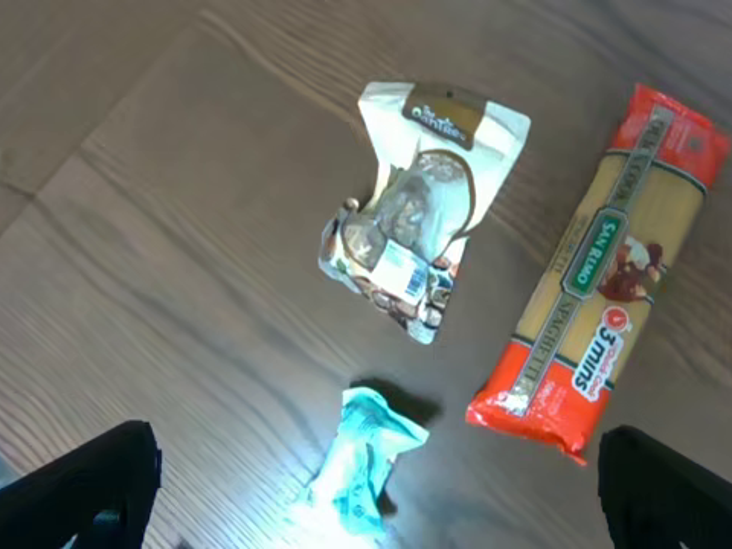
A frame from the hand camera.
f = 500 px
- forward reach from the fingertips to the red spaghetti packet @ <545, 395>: 231 mm.
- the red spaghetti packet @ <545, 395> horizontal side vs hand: Right.
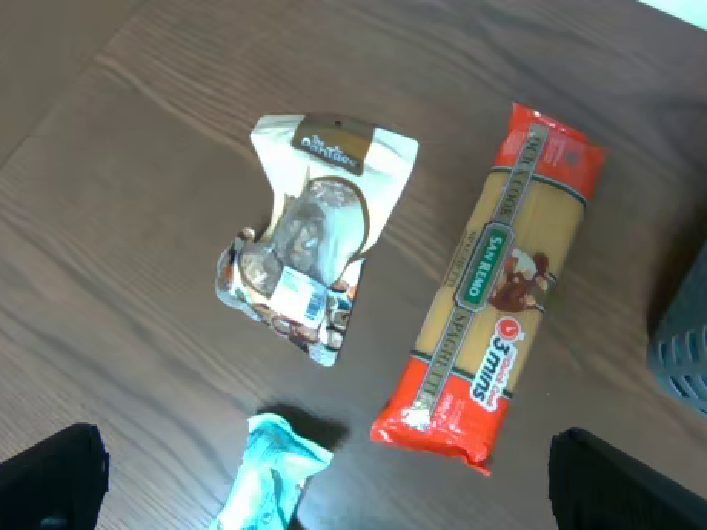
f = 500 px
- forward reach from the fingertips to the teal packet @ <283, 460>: 208 mm.
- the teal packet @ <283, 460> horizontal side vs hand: Left.
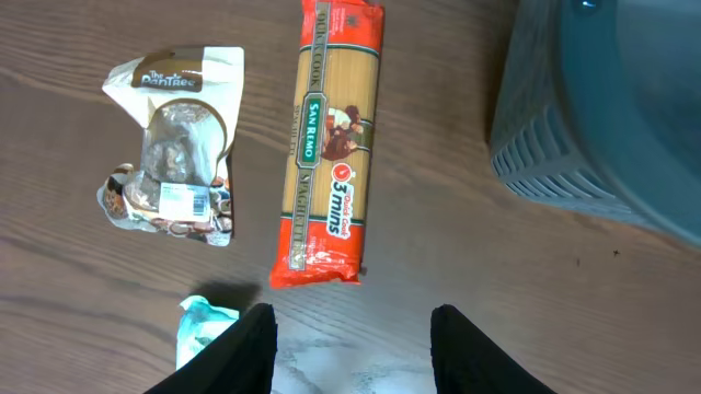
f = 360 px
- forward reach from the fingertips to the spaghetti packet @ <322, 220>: 242 mm.
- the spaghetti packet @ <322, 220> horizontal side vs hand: Left.
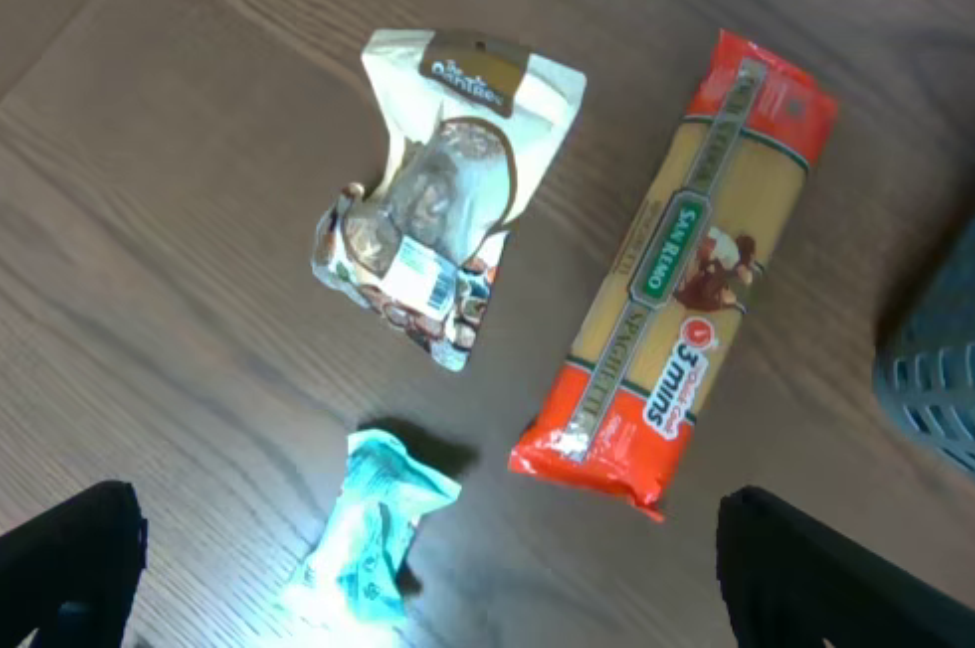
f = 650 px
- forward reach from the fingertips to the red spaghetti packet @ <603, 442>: 236 mm.
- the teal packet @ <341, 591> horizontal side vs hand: Left.
